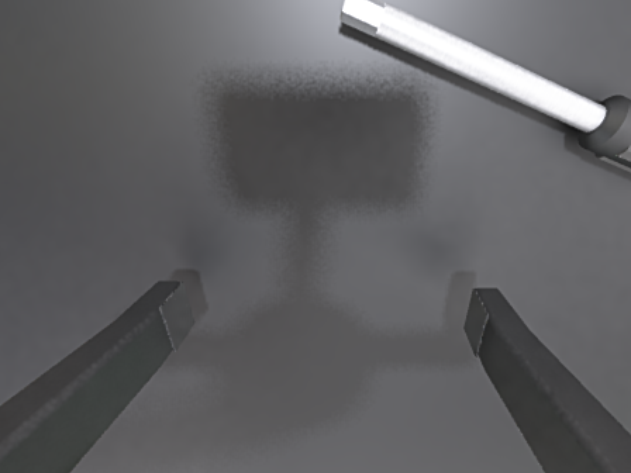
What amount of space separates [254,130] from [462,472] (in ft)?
0.790

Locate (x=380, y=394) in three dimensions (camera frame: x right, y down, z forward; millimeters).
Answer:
(37, 86, 168)

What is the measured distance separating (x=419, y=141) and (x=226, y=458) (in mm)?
211

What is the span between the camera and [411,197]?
0.118 metres

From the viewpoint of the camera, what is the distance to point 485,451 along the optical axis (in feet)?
0.611

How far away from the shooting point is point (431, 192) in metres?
0.117

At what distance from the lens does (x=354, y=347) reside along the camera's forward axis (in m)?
0.154

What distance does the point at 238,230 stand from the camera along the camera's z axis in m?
0.131

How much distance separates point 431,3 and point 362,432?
202 millimetres

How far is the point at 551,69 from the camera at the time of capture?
0.316ft

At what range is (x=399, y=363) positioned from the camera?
15.7cm

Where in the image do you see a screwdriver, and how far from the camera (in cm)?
(600, 125), 8.9 cm

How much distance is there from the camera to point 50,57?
111mm

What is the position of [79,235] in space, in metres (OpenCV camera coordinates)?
(-0.086, 0.001, 0.137)
